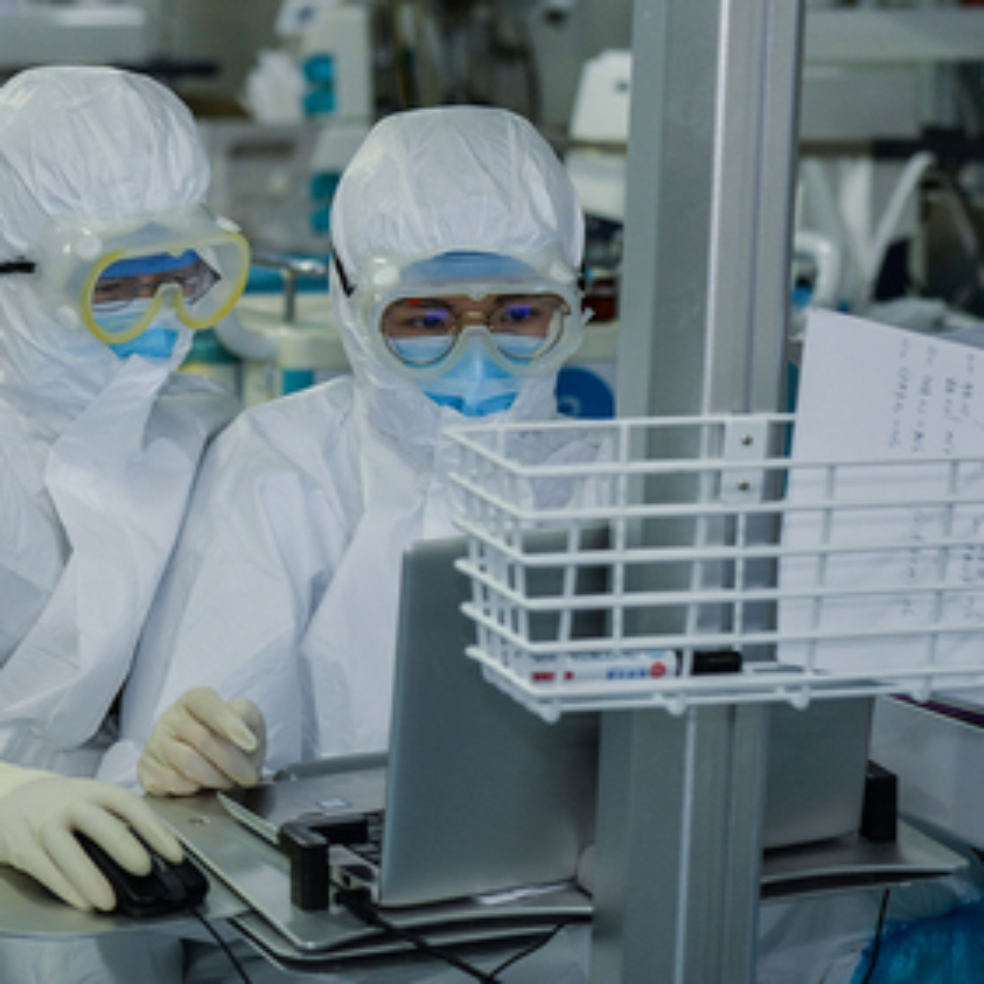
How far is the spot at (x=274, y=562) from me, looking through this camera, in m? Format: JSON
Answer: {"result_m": 2.58}
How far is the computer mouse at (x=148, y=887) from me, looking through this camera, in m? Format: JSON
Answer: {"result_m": 1.93}
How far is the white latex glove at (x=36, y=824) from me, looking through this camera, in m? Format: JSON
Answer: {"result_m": 2.01}
